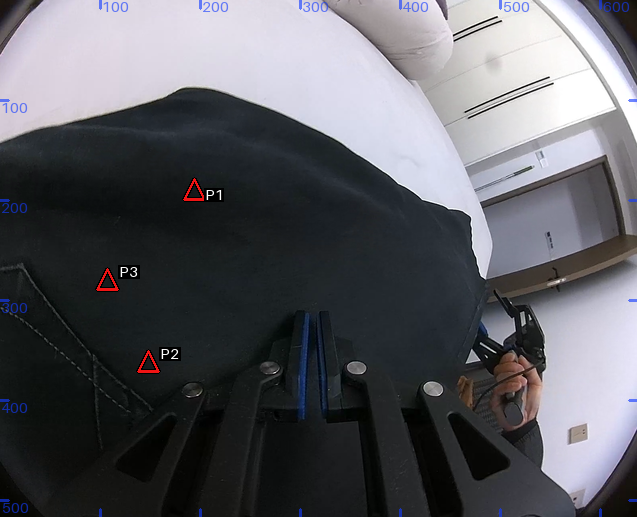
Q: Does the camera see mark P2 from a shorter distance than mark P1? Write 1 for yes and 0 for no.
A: 1
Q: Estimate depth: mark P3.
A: 67mm
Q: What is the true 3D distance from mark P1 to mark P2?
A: 73mm
